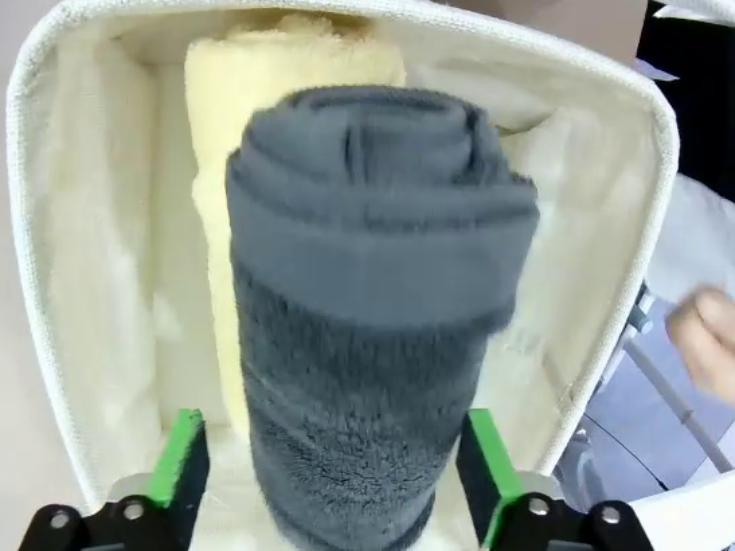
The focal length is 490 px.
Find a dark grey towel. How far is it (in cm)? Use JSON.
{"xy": [384, 219], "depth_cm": 9.7}
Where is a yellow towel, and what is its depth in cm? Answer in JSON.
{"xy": [241, 73], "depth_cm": 14.1}
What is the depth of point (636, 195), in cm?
16.6
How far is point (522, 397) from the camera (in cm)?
25.8
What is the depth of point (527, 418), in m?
0.25
